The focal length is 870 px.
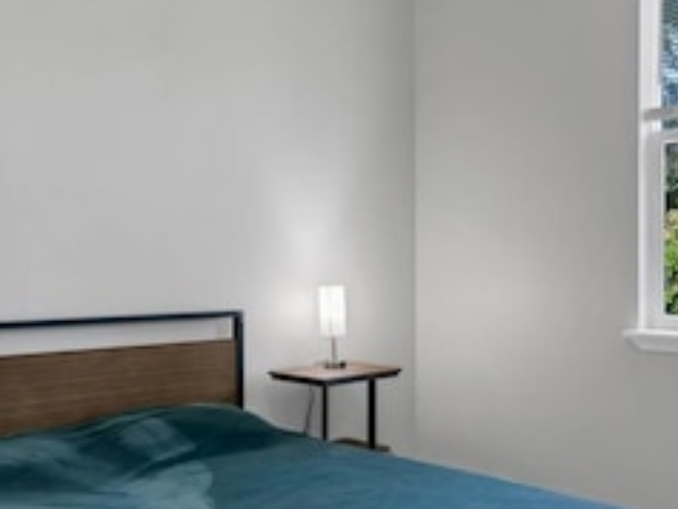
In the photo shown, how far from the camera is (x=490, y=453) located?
392 centimetres

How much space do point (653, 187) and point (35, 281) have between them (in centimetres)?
232

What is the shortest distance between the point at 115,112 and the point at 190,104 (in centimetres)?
33

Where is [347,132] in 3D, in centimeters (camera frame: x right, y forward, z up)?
(4, 400, 56)

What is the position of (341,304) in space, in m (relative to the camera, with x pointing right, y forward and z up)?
(0.01, 3.65, -0.21)

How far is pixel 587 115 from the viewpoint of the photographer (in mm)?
3540

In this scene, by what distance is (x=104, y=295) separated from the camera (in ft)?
10.4

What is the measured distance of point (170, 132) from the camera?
336 centimetres

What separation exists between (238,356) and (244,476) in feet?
3.14

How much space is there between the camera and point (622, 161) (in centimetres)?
343

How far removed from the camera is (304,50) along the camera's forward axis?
3.83 meters

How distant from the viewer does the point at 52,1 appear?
3028 millimetres

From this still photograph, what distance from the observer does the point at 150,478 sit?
2590 millimetres

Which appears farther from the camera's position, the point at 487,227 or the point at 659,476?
the point at 487,227

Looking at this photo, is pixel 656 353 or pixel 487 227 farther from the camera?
pixel 487 227

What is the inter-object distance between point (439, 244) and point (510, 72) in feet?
2.85

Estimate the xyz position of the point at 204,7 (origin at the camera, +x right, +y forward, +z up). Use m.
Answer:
(-0.53, 3.47, 0.98)

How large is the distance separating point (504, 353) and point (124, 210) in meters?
1.76

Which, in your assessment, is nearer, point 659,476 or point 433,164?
point 659,476

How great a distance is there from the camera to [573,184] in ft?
11.8

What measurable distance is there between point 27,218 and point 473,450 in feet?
7.25
